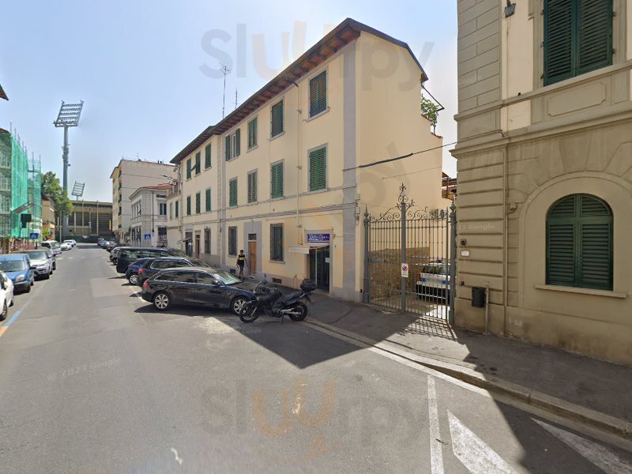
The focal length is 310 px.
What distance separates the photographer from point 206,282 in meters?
10.0

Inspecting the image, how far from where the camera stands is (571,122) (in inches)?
243

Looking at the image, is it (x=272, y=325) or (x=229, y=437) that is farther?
(x=272, y=325)

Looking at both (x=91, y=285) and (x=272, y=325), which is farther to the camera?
(x=91, y=285)

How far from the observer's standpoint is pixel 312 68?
13.3 meters

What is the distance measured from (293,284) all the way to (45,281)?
14.0 meters

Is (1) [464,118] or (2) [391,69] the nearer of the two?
(1) [464,118]

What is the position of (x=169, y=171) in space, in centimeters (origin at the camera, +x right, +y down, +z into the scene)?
(-2852, -1284, 6094)

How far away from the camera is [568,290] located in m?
6.24

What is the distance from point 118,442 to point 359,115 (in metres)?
11.0

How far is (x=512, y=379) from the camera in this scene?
515 centimetres

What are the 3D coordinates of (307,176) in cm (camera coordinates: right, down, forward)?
(-36, -261, 1353)

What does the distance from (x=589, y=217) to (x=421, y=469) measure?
5910mm

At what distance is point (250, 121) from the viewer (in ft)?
58.6

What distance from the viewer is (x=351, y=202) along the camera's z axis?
448 inches

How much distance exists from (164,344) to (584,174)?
30.3 feet

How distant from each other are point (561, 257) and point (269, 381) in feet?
20.6

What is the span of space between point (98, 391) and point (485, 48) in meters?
10.4

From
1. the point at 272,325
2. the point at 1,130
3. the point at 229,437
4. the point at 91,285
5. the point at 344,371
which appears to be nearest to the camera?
the point at 229,437

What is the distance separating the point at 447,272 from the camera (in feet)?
27.9

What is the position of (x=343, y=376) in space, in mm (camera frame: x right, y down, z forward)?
(465, 2378, 5340)

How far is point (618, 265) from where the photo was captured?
226 inches

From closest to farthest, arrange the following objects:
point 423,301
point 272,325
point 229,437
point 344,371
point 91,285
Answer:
point 229,437 < point 344,371 < point 272,325 < point 423,301 < point 91,285
